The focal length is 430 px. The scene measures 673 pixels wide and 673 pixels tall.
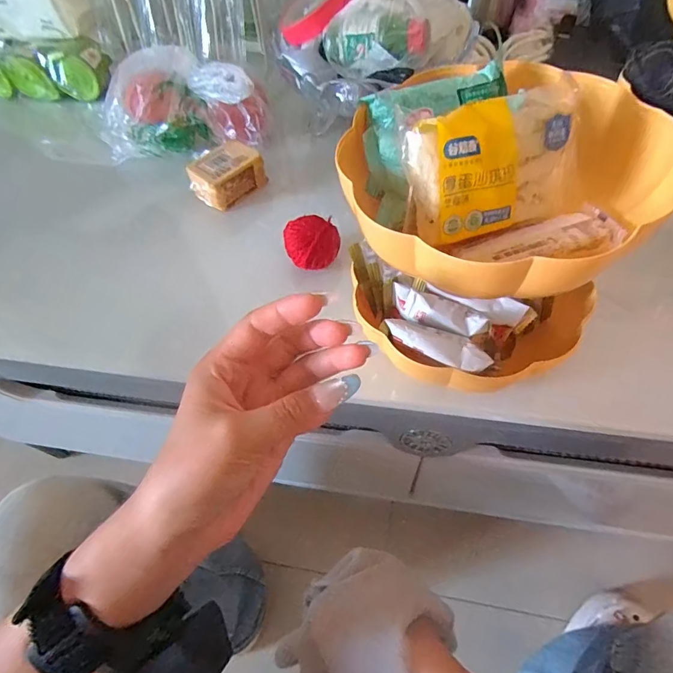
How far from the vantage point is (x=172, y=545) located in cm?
19.6

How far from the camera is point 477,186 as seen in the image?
0.233 m

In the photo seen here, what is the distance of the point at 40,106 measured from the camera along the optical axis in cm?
64.6

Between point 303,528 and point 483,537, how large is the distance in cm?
31.7

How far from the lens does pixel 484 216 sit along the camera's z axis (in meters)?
0.245

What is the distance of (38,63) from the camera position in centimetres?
58.3

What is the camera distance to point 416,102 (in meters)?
0.270

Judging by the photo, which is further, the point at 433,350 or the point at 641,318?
the point at 641,318

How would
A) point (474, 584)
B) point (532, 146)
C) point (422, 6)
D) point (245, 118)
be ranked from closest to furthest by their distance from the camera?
point (532, 146)
point (422, 6)
point (245, 118)
point (474, 584)

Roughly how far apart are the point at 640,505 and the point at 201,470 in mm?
719

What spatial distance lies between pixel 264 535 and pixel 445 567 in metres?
0.319

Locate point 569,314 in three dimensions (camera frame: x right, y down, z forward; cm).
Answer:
(18.3, -1.7, 33.8)

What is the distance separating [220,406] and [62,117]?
703mm

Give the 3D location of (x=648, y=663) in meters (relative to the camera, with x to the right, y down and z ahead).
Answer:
(0.207, 0.217, 0.286)

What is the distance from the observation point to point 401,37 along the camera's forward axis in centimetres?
40.8

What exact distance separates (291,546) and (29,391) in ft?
1.574

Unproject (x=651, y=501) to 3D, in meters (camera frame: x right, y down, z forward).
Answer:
(0.471, 0.247, 0.644)

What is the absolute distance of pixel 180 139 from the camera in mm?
512

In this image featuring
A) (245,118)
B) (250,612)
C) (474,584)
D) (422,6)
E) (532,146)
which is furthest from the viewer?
(474,584)

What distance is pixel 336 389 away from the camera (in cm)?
19.7

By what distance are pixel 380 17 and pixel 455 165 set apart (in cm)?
28.0

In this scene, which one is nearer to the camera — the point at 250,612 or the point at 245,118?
the point at 245,118
